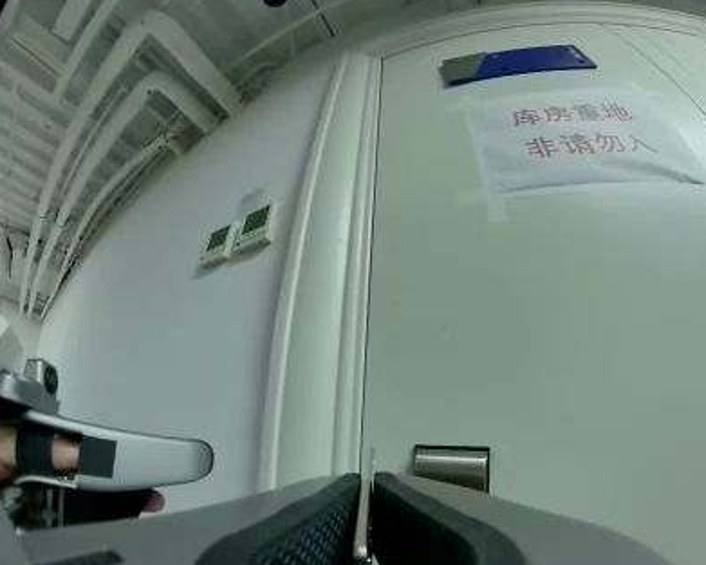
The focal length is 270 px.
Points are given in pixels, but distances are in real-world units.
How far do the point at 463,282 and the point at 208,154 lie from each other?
1.010 meters

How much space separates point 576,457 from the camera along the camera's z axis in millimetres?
151

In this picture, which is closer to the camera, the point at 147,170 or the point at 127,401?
the point at 127,401

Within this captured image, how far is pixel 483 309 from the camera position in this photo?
252 millimetres

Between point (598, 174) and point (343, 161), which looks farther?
point (343, 161)

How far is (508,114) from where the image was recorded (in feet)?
1.187

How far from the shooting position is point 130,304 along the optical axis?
0.722m

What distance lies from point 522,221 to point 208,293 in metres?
0.515

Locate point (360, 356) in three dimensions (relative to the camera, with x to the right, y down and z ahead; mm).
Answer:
(7, 80, 289)

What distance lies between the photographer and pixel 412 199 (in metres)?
0.362

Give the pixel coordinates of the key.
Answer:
(362, 544)

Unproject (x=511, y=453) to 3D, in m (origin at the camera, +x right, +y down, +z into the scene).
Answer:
(0.136, 0.140, 0.178)

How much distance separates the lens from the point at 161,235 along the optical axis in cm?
79.8

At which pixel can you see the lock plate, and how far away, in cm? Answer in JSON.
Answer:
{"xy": [450, 466], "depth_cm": 18.9}

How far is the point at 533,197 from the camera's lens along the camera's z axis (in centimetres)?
28.2

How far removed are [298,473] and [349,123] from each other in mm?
567

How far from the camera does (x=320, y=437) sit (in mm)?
254

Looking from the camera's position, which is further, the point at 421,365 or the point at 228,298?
the point at 228,298

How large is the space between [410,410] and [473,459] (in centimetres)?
7.5
